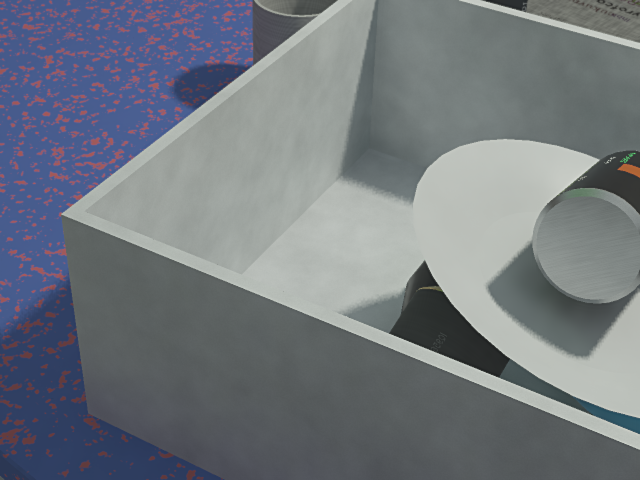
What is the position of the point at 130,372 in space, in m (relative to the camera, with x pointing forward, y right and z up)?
(0.743, -0.121, -0.085)

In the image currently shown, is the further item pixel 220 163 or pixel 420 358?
pixel 220 163

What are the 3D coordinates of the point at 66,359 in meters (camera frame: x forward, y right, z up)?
(0.837, -0.183, -0.086)

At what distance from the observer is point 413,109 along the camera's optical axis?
1.01 m

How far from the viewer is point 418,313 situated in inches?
28.61

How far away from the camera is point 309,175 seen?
0.96 metres

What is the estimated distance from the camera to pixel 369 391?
0.63m

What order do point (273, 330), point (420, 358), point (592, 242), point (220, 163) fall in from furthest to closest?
point (220, 163) → point (592, 242) → point (273, 330) → point (420, 358)

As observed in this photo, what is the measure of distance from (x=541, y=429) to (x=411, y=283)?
268 millimetres

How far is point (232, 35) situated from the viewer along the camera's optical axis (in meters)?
1.23

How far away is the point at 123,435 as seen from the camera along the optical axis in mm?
781

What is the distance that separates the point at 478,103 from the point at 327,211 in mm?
156

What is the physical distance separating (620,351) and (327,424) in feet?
0.66

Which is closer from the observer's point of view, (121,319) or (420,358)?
(420,358)

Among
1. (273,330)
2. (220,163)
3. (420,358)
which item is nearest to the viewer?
(420,358)

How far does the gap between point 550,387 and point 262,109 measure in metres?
0.29

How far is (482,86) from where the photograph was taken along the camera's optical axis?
3.157ft

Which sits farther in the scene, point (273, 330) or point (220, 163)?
point (220, 163)

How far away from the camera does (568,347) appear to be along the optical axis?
720mm

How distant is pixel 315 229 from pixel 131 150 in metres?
0.20

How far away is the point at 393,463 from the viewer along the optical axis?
0.66 meters

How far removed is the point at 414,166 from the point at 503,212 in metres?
0.24

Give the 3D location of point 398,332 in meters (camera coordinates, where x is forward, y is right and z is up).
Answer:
(0.728, 0.049, -0.058)
